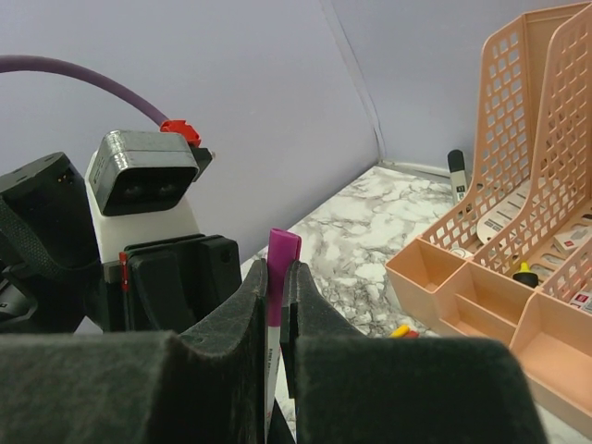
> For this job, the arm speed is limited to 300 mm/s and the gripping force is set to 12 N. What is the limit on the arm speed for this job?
The arm speed is limited to 300 mm/s.
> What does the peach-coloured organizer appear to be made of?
Plastic
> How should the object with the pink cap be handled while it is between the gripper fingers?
It should be held firmly but gently so that it neither slips nor is crushed.
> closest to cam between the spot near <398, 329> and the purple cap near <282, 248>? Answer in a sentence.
That would be the purple cap.
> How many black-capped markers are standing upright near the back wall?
One
